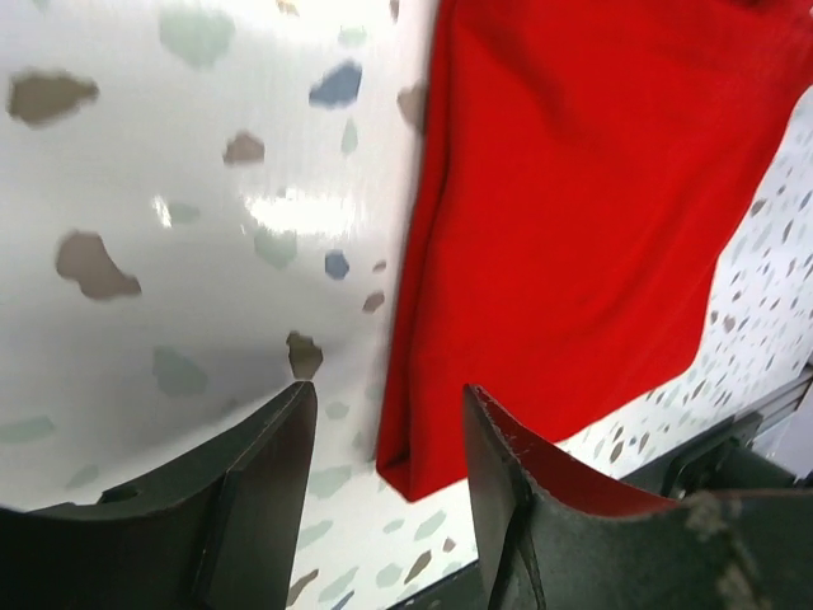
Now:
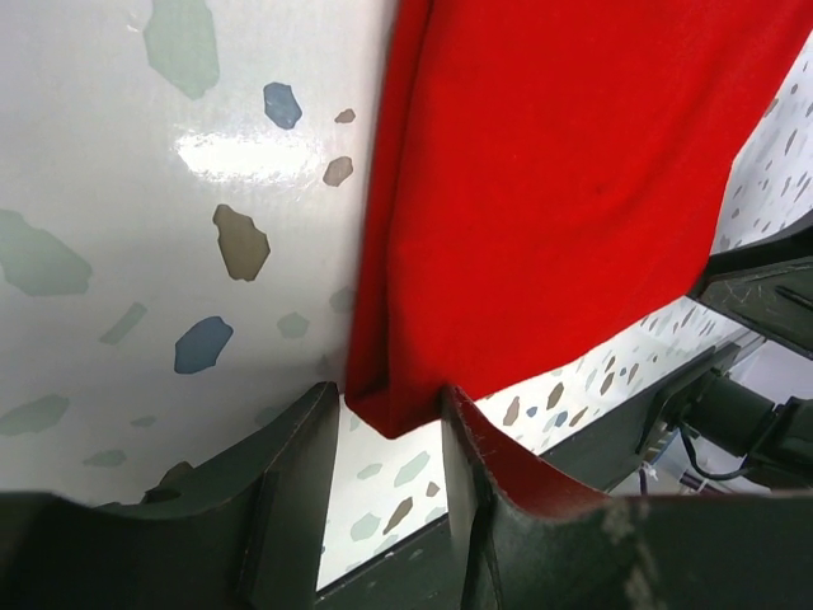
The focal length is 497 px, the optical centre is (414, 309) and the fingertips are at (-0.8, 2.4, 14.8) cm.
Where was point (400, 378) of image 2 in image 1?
[417, 452]
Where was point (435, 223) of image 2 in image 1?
[444, 338]
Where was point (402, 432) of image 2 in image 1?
[421, 495]
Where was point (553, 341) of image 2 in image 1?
[552, 418]
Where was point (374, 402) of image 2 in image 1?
[399, 470]
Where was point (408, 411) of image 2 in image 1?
[426, 476]
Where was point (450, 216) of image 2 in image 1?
[456, 332]
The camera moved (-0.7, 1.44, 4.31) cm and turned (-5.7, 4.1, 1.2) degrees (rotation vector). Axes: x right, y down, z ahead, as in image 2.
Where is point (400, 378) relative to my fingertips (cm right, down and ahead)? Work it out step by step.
In image 1: (417, 452)
Lens distortion: small
With the camera's turn undone = (417, 452) rotated by (5.7, -4.1, -1.2) degrees = (384, 400)
Parallax in y = 400 - 378 = 22 px
Pixels from centre = 400 - 309 = 91 px
Depth = (focal length * move down - pixels from centre * move ahead) / parallax = (497 * 1.44 - 91 * 4.31) / 22 = (715.68 - 392.21) / 22 = 323.47 / 22 = 14.7 cm
Right of the camera = (x - centre x) * depth / focal length = (400 - 414) * 14.7 / 497 = -0.4 cm
Down from the camera = (y - centre y) * depth / focal length = (378 - 309) * 14.7 / 497 = 2.0 cm
From the fingertips = (right, down, depth) - fingertips = (-0.4, 2.0, 14.7) - (-0.8, 2.4, 14.8) = (0.4, -0.4, -0.1) cm
Between the fingers? yes
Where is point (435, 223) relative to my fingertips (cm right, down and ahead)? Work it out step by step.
In image 1: (444, 338)
Lens distortion: small
With the camera's turn undone = (444, 338) rotated by (5.7, -4.1, -1.2) degrees = (408, 288)
Parallax in y = 288 - 223 = 65 px
Pixels from centre = 288 - 309 = -21 px
Depth = (focal length * move down - pixels from centre * move ahead) / parallax = (497 * 1.44 - (-21) * 4.31) / 65 = (715.68 - (-90.51)) / 65 = 806.19 / 65 = 12.4 cm
Right of the camera = (x - centre x) * depth / focal length = (435 - 414) * 12.4 / 497 = 0.5 cm
Down from the camera = (y - centre y) * depth / focal length = (223 - 309) * 12.4 / 497 = -2.1 cm
From the fingertips = (right, down, depth) - fingertips = (0.5, -2.1, 12.4) - (-0.8, 2.4, 14.8) = (1.3, -4.5, -2.4) cm
Between the fingers? no
